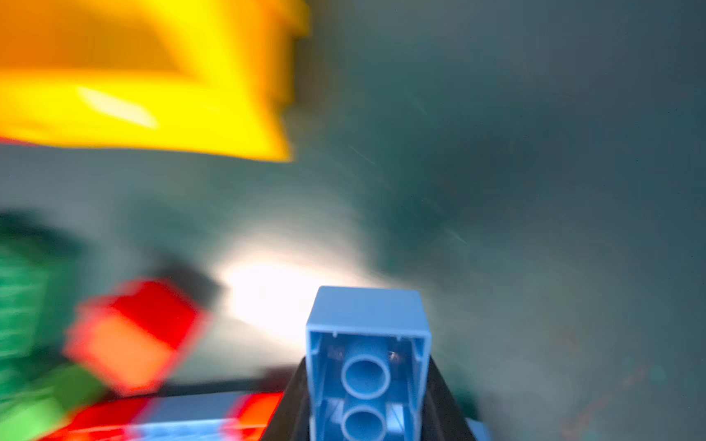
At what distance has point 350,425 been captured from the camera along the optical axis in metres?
0.076

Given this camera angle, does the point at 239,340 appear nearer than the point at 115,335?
No

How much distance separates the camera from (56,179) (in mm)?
163

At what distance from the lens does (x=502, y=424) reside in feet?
0.525

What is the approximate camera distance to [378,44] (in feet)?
0.410

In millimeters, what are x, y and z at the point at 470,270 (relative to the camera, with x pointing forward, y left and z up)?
(143, -60, -23)

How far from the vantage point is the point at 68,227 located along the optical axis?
6.68 inches

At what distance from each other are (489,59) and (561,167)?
0.056 meters

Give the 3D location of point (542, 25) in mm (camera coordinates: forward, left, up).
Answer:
(115, -80, 77)

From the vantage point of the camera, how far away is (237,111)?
0.314 feet

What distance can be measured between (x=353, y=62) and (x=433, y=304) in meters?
0.121

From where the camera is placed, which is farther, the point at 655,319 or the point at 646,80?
the point at 655,319

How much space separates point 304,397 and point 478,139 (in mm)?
119

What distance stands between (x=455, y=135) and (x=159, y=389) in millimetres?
237

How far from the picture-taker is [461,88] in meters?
0.125

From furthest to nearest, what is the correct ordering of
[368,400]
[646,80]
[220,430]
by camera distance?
[220,430]
[646,80]
[368,400]

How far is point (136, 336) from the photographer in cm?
13.9

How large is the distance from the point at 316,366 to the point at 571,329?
0.141 metres

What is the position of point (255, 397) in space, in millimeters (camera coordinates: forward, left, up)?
(169, 59, -99)

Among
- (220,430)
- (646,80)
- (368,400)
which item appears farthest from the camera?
(220,430)

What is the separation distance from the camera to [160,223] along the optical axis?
0.161 meters

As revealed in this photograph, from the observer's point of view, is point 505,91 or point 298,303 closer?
point 505,91

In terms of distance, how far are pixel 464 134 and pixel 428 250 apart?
0.055m
